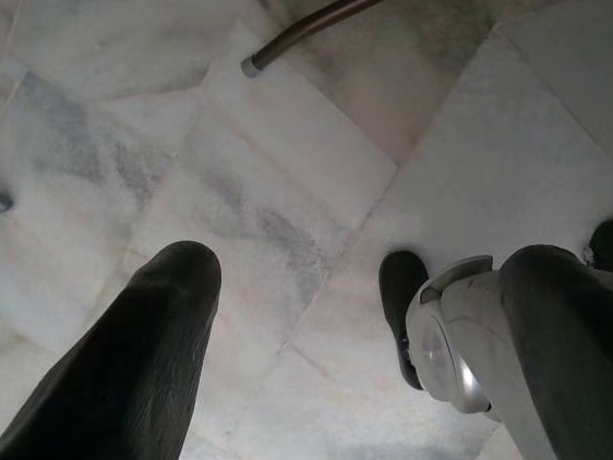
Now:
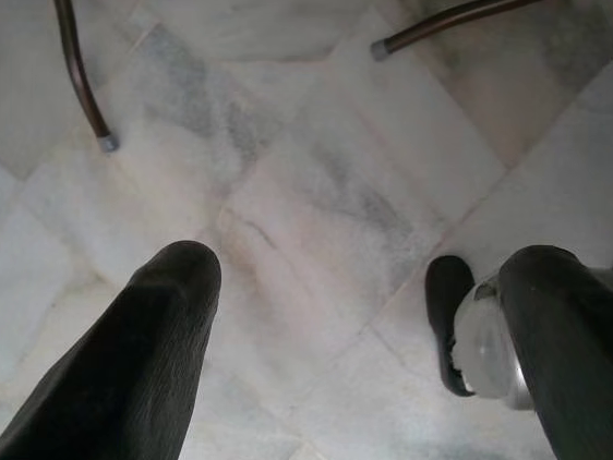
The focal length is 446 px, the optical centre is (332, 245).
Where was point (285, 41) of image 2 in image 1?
[157, 72]
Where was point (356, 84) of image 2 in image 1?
[235, 104]
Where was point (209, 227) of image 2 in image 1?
[117, 271]
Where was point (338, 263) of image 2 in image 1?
[247, 286]
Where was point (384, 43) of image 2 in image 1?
[254, 57]
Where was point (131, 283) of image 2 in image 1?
on the gripper
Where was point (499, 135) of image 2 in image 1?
[384, 134]
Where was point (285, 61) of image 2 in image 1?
[161, 92]
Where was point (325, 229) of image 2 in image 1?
[229, 255]
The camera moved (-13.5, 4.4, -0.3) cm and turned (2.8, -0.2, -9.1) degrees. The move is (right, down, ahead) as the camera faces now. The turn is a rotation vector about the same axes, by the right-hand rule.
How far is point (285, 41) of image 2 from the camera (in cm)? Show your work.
In image 1: (157, 72)
Lens distortion: small
With the camera's turn undone = (157, 72) rotated by (-2.8, 0.2, 9.1) degrees = (189, 72)
Shift in x = 189 − 285 = -96 px
Pixels from centre = 189 − 332 = -143 px
Depth = (focal length × move right − pixels from centre × move ahead) / shift = (446 × (-13.5) − (-143) × (-0.3)) / (-96) = (-6021 − 42.9) / (-96) = -6063.9 / (-96) = 63.2 cm
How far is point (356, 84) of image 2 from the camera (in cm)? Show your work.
In image 1: (235, 104)
Lens distortion: small
With the camera's turn undone = (235, 104) rotated by (-2.8, 0.2, 9.1) degrees = (259, 114)
Shift in x = 259 − 356 = -97 px
Pixels from centre = 259 − 332 = -73 px
Depth = (focal length × move right − pixels from centre × move ahead) / shift = (446 × (-13.5) − (-73) × (-0.3)) / (-97) = (-6021 − 21.9) / (-97) = -6042.9 / (-97) = 62.3 cm
